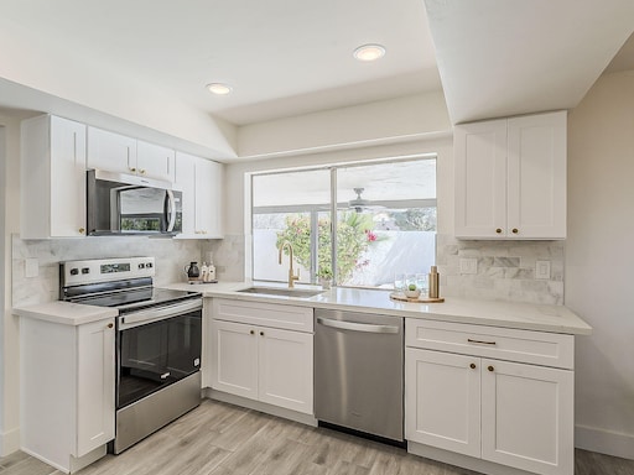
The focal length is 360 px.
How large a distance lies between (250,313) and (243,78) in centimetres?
171

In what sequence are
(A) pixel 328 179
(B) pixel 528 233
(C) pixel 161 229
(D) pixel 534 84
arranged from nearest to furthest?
(D) pixel 534 84 < (B) pixel 528 233 < (C) pixel 161 229 < (A) pixel 328 179

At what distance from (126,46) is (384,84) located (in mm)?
1644

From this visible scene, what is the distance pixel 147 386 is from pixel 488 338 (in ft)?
7.18

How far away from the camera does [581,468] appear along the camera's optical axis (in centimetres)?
227

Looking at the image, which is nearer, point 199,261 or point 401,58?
point 401,58

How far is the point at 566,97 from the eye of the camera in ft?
6.79

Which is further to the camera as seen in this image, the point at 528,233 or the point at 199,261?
the point at 199,261

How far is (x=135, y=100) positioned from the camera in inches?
93.4

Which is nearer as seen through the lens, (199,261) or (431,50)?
(431,50)

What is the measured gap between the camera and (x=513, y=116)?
2.35 metres

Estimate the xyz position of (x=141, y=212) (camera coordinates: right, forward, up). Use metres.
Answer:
(-1.30, 2.62, 0.19)

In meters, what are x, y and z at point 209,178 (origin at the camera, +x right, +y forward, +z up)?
(-1.06, 3.54, 0.58)

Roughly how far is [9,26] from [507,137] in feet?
9.22

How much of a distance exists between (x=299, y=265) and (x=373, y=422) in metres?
1.58

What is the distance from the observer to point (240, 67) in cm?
227

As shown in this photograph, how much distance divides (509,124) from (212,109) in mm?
2206

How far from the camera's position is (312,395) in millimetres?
2594

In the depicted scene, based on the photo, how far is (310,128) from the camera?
3121 mm

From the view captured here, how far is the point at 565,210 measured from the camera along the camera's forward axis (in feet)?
7.38

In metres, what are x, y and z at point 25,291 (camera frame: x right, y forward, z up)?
(-1.90, 2.27, -0.35)

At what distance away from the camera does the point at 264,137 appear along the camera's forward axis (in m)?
3.32

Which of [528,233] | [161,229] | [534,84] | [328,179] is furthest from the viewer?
[328,179]
